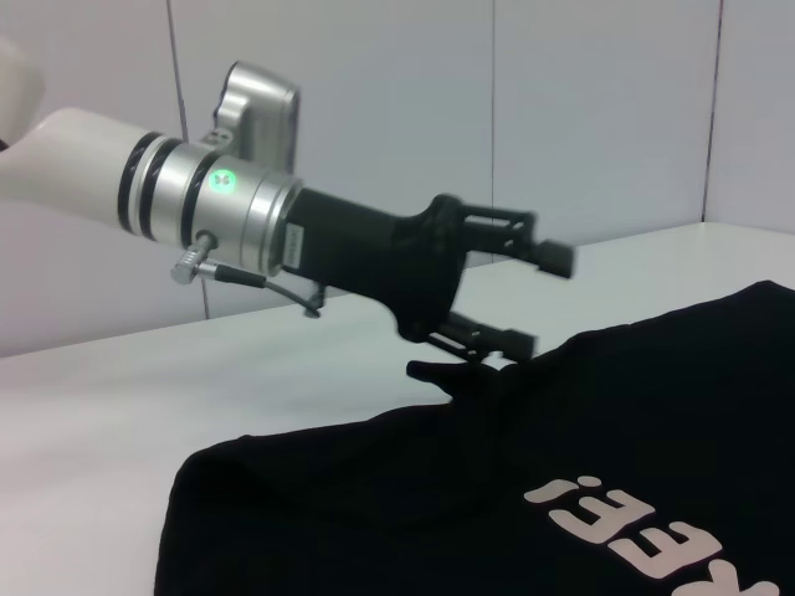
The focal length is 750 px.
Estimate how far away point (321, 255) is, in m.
0.452
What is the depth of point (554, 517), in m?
0.422
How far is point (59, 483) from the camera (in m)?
0.489
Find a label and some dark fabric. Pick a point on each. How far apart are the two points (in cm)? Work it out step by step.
Label: pixel (293, 235), depth ~ 45.0 cm
Dark fabric: pixel (404, 502), depth ~ 43.7 cm
Gap across the image ~ 17.0 cm
Depth gap = 45.0 - 43.7 = 1.3 cm
Distance = sqrt(gap across the image**2 + depth gap**2) = sqrt(17.0**2 + 1.3**2) = 17.0 cm
